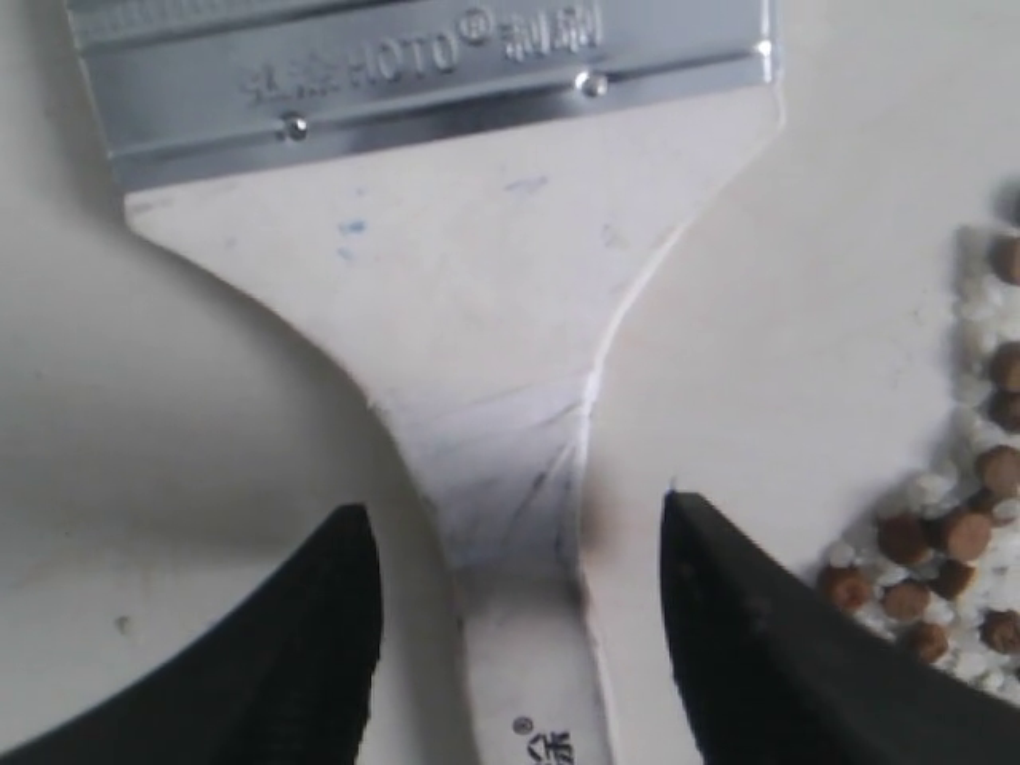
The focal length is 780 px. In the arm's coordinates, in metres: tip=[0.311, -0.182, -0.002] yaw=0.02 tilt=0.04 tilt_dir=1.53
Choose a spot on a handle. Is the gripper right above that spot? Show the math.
Handle: at (510, 639)
Where the gripper would land: (517, 547)
Error right in the image ~ -0.001 m
Error up in the image ~ -0.017 m
Image right, in the arm's axes = (cos(yaw), sin(yaw)) = (cos(0.02), sin(0.02)) = (1.000, 0.020)
Image up, in the arm's axes = (-sin(yaw), cos(yaw)) = (-0.020, 1.000)
Move = error right * image right + error up * image up = -0.001 * (1.000, 0.020) + (-0.017) * (-0.020, 1.000) = (-0.001, -0.017) m
Target = tip + move = (0.311, -0.182) + (-0.001, -0.017) = (0.310, -0.199) m
Length of the move = sqrt((-0.001)**2 + (-0.017)**2) = 0.017 m
Lined up (within 0.02 m)? 0.017 < 0.02, so yes
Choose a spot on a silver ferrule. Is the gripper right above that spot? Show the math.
Silver ferrule: at (432, 72)
Where the gripper would land: (517, 547)
Error right in the image ~ -0.012 m
Error up in the image ~ 0.069 m
Image right, in the arm's axes = (cos(yaw), sin(yaw)) = (cos(0.02), sin(0.02)) = (1.000, 0.020)
Image up, in the arm's axes = (-sin(yaw), cos(yaw)) = (-0.020, 1.000)
Move = error right * image right + error up * image up = -0.012 * (1.000, 0.020) + 0.069 * (-0.020, 1.000) = (-0.013, 0.069) m
Target = tip + move = (0.311, -0.182) + (-0.013, 0.069) = (0.298, -0.113) m
Length of the move = sqrt((-0.013)**2 + 0.069**2) = 0.070 m
Lined up (within 0.02 m)? 0.070 >= 0.02, so no
